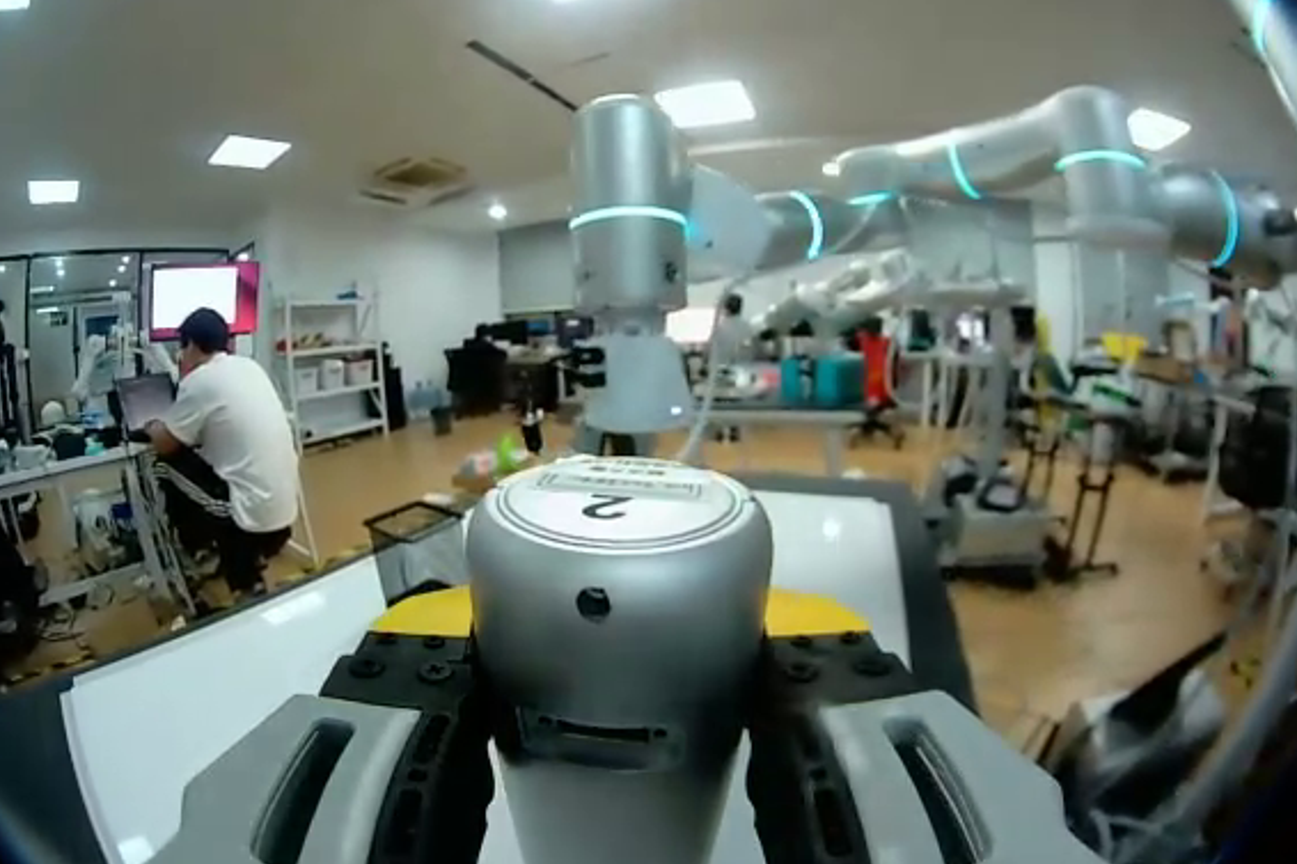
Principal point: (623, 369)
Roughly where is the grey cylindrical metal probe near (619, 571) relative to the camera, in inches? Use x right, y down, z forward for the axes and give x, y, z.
(0.0, 1.0, 2.5)
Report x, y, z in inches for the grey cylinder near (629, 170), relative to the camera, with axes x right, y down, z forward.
(0.0, -6.6, 14.1)
